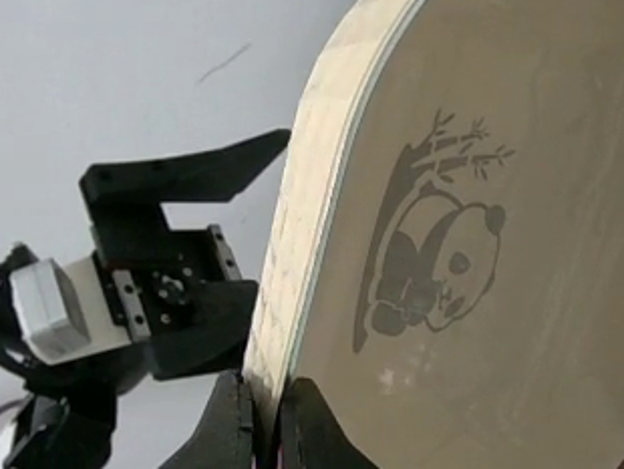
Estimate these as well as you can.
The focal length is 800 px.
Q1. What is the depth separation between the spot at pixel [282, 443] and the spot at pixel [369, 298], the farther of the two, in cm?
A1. Behind the spot at pixel [282, 443], at a greater camera distance, sits the spot at pixel [369, 298], by 7 cm.

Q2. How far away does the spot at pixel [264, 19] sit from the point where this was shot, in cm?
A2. The spot at pixel [264, 19] lies at roughly 90 cm from the camera.

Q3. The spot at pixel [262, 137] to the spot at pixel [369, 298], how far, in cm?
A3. The distance from the spot at pixel [262, 137] to the spot at pixel [369, 298] is 32 cm.

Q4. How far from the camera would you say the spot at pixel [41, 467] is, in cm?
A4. The picture puts the spot at pixel [41, 467] at a depth of 53 cm.

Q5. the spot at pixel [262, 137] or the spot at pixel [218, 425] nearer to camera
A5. Checking the spot at pixel [262, 137] against the spot at pixel [218, 425], the one with less depth is the spot at pixel [218, 425].

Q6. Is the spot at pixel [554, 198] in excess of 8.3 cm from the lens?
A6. yes

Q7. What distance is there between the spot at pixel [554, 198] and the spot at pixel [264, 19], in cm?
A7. A string stretched from the spot at pixel [554, 198] to the spot at pixel [264, 19] would measure 75 cm.

